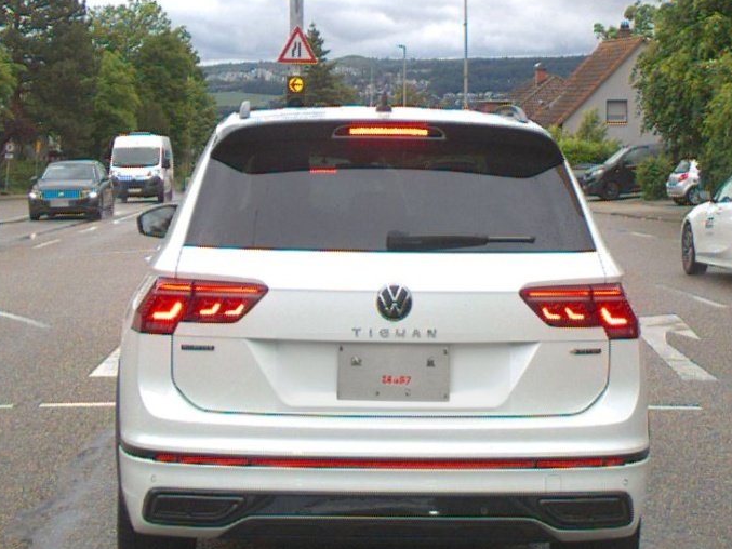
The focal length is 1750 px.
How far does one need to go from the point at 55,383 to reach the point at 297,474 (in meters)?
6.58

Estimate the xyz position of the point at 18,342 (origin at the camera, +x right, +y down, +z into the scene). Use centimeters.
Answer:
(-284, 53, 1435)

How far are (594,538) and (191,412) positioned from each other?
1.28m

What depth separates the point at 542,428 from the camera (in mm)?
5364

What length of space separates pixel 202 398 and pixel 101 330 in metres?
10.0

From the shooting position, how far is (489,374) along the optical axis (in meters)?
5.45

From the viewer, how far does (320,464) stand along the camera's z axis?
5.38 meters

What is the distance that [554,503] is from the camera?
5384 millimetres

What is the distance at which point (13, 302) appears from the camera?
18373 mm

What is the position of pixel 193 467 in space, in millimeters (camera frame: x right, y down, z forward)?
(-532, 562, 5418)

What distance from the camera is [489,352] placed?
5.47 meters

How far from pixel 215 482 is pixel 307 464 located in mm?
286

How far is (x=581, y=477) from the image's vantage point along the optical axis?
542cm

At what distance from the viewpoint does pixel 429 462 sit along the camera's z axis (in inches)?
211

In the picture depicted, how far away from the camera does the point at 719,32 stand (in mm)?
47115

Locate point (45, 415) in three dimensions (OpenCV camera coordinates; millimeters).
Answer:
(-1869, 783, 10297)
